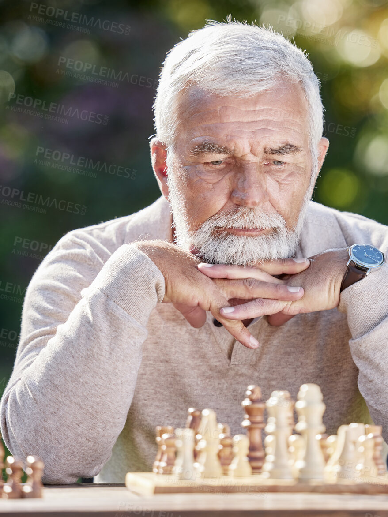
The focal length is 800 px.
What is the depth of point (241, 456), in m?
2.027
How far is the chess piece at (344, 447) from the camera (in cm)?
204.5
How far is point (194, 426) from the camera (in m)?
2.291
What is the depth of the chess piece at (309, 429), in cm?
197.3
